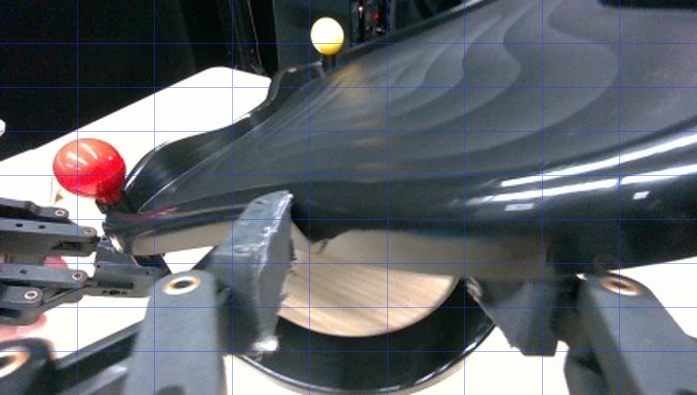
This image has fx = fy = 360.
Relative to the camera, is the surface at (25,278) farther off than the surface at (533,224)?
Yes.
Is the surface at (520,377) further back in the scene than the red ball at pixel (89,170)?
Yes.
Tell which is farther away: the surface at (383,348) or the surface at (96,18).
The surface at (96,18).
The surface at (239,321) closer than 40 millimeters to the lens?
No.
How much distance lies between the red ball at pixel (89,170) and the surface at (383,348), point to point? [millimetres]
212 millimeters.
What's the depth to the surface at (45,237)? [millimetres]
212 millimeters.
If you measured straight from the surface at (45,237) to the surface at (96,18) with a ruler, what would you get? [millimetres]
1141 millimeters.
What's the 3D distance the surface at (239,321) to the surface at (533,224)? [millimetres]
61 millimeters.
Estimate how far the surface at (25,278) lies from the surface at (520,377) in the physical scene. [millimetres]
301 millimeters.
